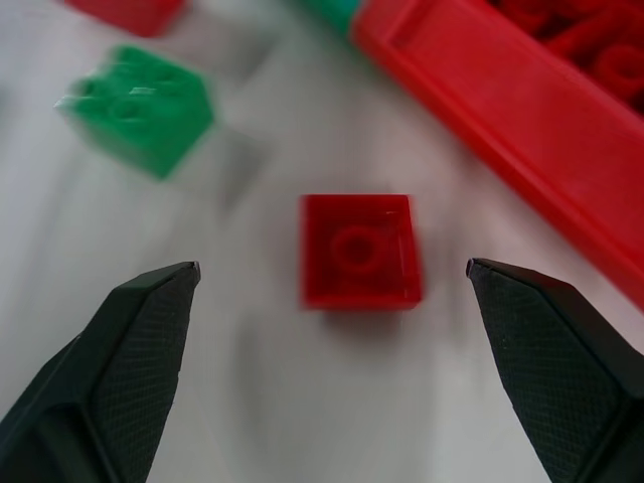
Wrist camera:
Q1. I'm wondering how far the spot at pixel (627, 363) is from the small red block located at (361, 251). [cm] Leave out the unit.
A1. 7.1

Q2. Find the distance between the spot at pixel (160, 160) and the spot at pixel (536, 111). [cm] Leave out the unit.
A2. 10.9

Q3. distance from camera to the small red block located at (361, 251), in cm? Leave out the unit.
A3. 12.0

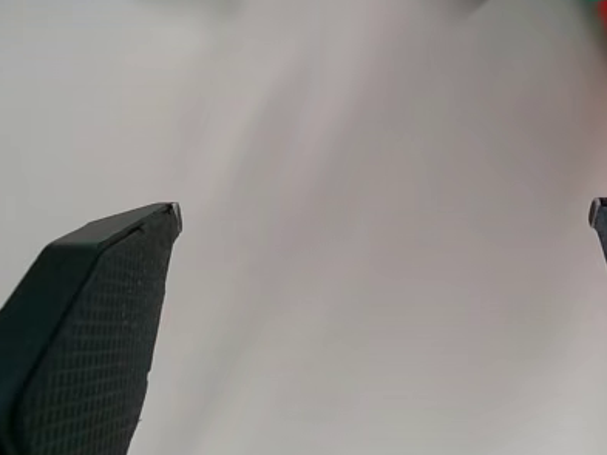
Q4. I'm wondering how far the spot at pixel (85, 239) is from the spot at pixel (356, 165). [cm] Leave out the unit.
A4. 12.8

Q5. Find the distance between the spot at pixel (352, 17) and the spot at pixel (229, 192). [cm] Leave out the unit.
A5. 8.0

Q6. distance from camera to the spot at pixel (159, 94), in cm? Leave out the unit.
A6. 21.0

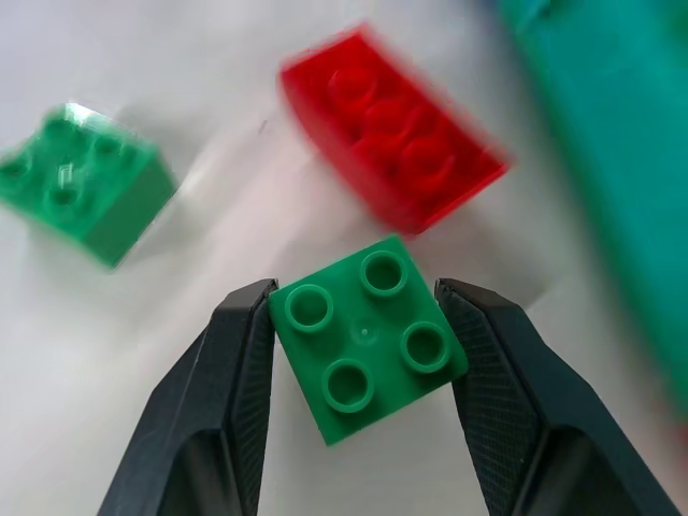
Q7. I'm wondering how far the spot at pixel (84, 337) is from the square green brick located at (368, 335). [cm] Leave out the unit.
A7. 8.4

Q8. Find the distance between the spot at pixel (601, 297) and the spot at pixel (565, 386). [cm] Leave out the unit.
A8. 7.0

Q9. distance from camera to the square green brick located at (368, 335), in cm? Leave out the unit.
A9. 8.8

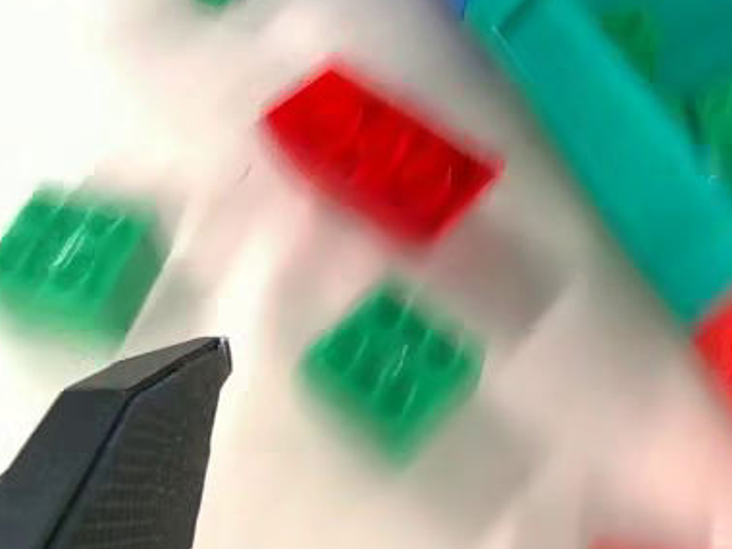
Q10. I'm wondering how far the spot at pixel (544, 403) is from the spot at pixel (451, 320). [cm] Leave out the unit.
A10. 3.4

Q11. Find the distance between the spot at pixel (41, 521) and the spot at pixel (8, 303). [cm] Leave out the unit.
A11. 14.3

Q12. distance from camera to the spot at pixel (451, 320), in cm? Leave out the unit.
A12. 20.8

